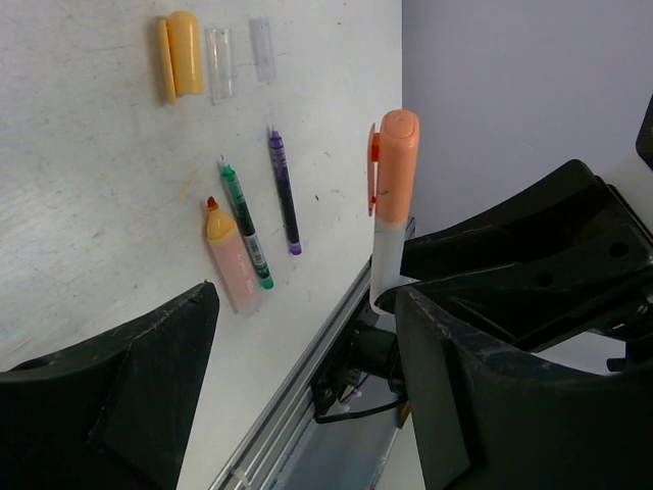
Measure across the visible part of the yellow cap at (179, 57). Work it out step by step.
Actual size ≈ 2.0 cm
Edges: (161, 59), (200, 56)
Apparent size = √((200 - 161)² + (59 - 56)²) = 39 px
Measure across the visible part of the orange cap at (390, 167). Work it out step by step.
Actual size ≈ 4.3 cm
Edges: (385, 220), (397, 110)
Apparent size = √((397 - 385)² + (220 - 110)²) = 111 px
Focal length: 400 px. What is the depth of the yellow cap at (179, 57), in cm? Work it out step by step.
Depth = focal length · actual size / apparent size = 400 · 2.0 / 39 = 20.5 cm
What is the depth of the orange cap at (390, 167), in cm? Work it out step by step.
Depth = focal length · actual size / apparent size = 400 · 4.3 / 111 = 15.5 cm
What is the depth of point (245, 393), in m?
0.345
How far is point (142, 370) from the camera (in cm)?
9.0
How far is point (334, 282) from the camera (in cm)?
47.5
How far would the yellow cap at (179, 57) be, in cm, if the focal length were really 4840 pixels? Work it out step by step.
Depth = focal length · actual size / apparent size = 4840 · 2.0 / 39 = 248.2 cm
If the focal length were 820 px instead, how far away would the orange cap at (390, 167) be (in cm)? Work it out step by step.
Depth = focal length · actual size / apparent size = 820 · 4.3 / 111 = 31.8 cm
